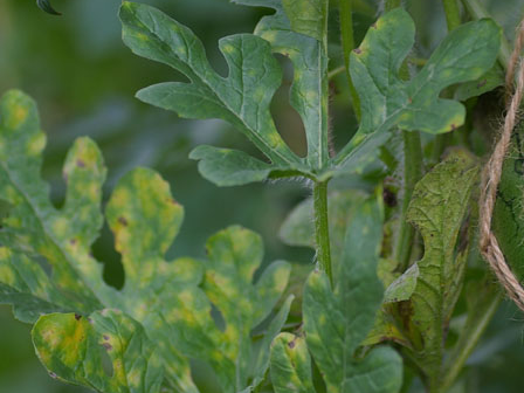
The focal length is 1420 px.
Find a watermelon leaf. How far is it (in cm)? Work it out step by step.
Location: (439, 254)
Endpoints: (429, 390), (453, 153)
Span in the image = √((453 - 429)² + (390 - 153)²) = 238 px
Physical span ≈ 12.1 cm
Depth = focal length · physical span / span in the image = 1420 · 12.1 / 238 = 72.2 cm
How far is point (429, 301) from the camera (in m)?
0.740
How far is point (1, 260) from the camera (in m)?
0.749
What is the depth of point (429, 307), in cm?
74.2
